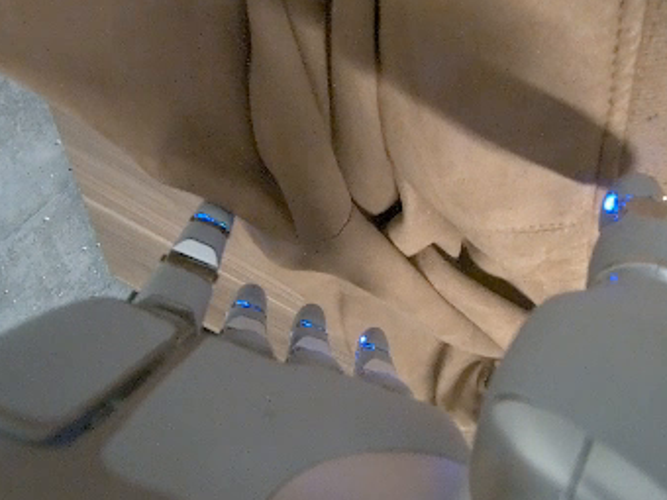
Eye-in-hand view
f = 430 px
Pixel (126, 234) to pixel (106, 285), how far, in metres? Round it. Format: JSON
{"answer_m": 0.13}
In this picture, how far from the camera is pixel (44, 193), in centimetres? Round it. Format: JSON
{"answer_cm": 50}
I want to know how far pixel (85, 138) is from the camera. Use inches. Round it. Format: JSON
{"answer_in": 18}
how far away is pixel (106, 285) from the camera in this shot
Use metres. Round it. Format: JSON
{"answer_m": 0.63}
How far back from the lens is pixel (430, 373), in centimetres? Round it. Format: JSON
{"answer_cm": 38}
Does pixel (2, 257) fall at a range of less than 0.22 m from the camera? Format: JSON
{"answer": false}
